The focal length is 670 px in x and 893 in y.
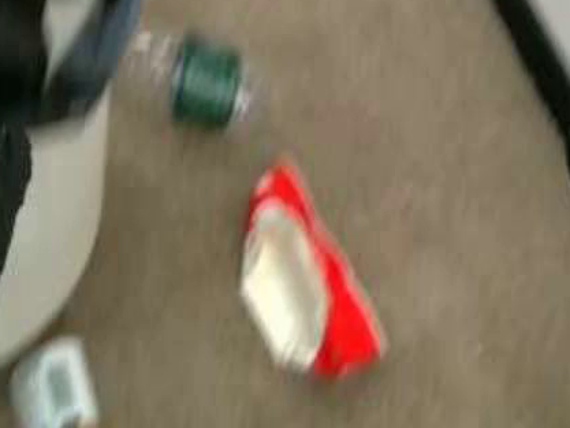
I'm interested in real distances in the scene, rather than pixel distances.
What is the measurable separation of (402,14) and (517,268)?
0.276m

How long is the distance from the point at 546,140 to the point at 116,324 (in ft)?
1.992

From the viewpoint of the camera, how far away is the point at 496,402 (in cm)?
67.8

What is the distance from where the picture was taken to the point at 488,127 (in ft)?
2.747

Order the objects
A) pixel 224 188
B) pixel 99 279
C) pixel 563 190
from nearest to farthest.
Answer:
pixel 99 279 → pixel 224 188 → pixel 563 190

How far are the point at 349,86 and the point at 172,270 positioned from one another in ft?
0.943

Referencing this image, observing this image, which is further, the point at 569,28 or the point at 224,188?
the point at 569,28

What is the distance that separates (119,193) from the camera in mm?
570

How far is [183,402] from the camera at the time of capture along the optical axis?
532mm

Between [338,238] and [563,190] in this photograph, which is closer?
[338,238]

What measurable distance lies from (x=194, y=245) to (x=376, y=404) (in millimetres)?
196

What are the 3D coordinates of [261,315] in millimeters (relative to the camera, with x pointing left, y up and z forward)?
(21, -65, 580)

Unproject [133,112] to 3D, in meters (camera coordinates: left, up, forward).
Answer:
(0.141, 0.071, 0.607)

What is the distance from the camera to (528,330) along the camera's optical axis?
73.5 cm

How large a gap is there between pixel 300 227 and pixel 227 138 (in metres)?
0.117

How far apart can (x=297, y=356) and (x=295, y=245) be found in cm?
7.0

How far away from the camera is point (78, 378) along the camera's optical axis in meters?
0.450

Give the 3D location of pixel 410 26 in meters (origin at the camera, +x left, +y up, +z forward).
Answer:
(-0.160, 0.181, 0.848)

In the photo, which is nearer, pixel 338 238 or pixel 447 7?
pixel 338 238

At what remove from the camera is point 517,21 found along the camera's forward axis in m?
0.924

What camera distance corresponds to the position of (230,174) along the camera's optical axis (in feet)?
2.074

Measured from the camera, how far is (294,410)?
1.879 feet

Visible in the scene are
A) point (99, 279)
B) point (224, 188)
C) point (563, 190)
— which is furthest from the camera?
point (563, 190)
